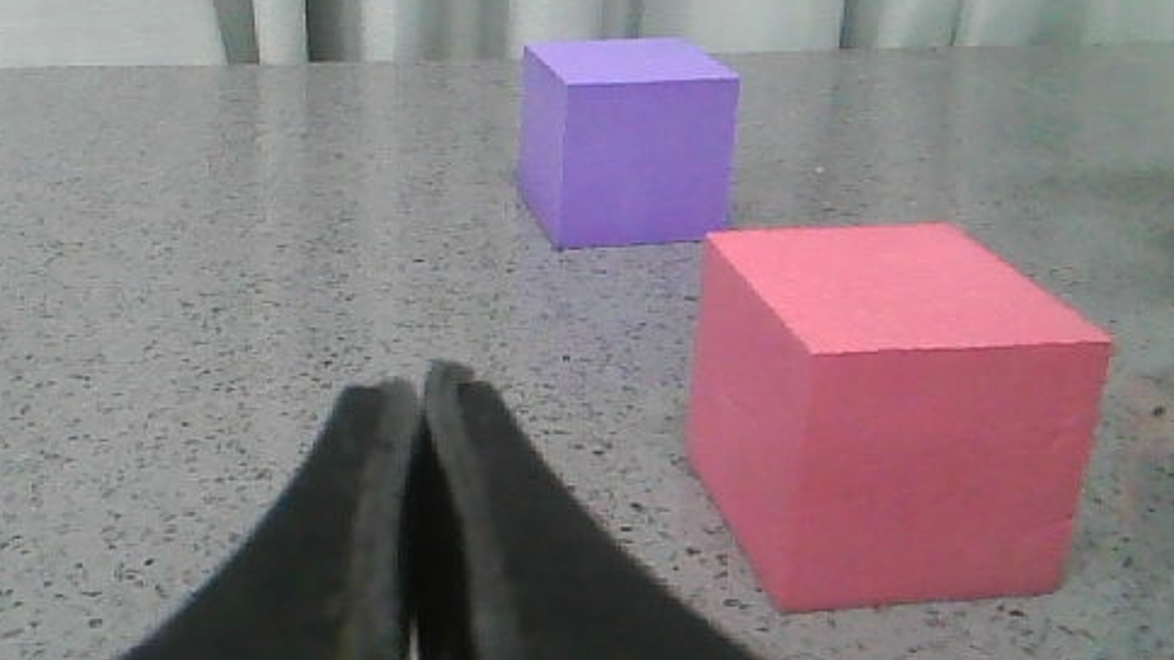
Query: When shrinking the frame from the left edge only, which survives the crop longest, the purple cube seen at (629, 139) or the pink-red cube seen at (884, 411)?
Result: the pink-red cube
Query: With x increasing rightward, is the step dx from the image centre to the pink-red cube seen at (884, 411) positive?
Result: yes
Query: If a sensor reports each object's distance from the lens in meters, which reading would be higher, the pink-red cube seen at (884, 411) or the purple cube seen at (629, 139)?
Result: the purple cube
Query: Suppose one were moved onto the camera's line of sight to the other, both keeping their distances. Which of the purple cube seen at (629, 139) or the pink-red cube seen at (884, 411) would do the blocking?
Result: the pink-red cube
